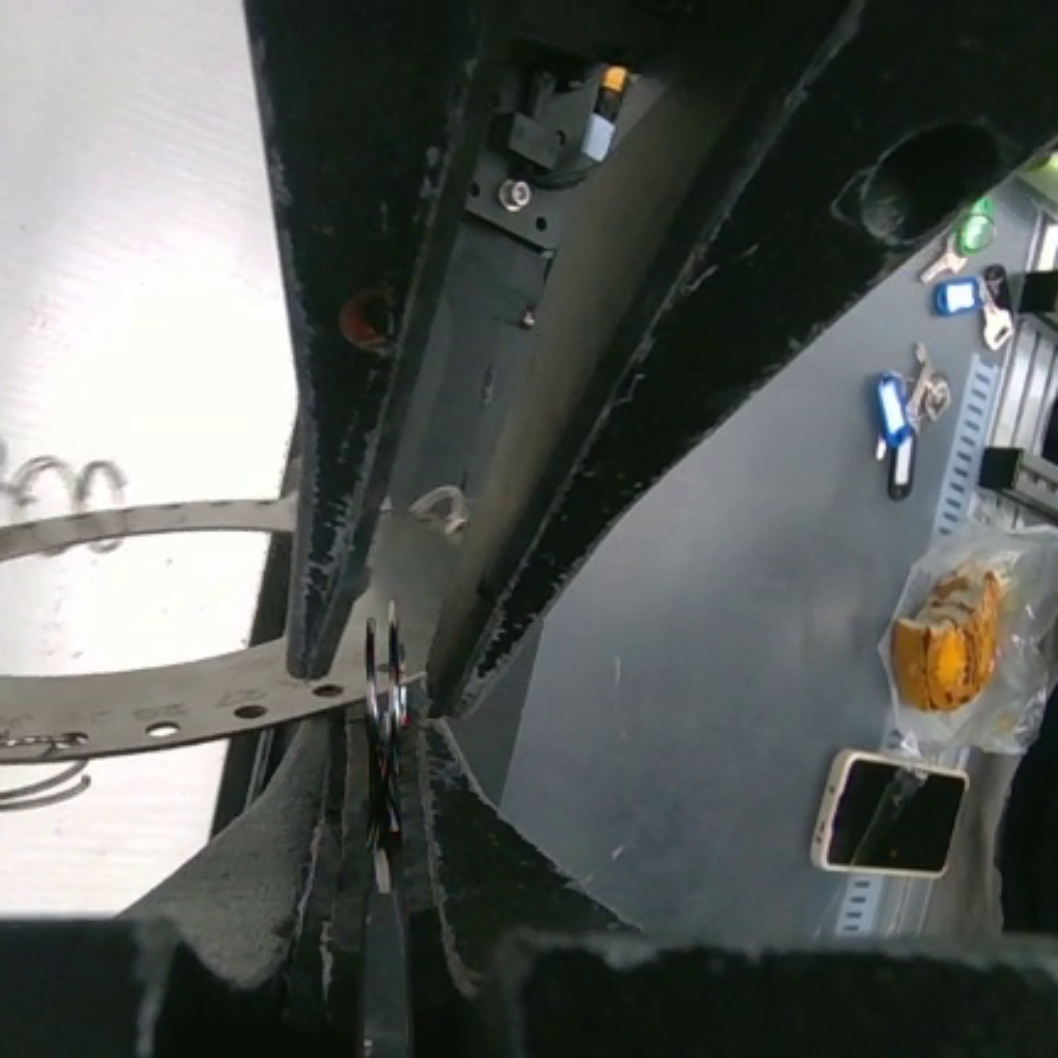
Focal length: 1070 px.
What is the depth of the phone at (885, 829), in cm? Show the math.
Real span ≈ 7.9 cm
Endpoints: (876, 871), (902, 758)
Span in pixels = sqrt((902 - 876)^2 + (871 - 758)^2) = 116 px
Depth = focal length * real span / span in pixels = 1070 * 7.9 / 116 = 72.9 cm
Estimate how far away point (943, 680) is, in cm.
70.1
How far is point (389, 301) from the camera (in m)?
0.088
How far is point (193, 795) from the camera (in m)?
0.434
